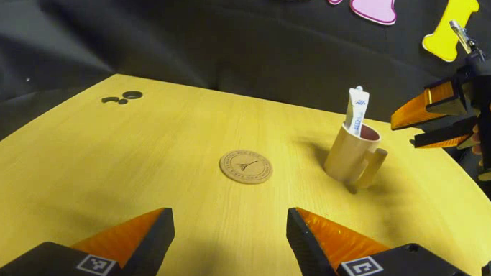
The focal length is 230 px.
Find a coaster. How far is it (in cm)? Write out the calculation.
Pixel: (246, 167)
Opposite edges: (219, 167), (272, 167)
Size in the image = 272 - 219 = 53 px
Actual size ≈ 8.7 cm
Distance = focal length * actual size / size in the image = 230 * 8.7 / 53 = 37.8 cm
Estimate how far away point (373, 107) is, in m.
0.641
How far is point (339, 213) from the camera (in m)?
0.281
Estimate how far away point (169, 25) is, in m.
0.548
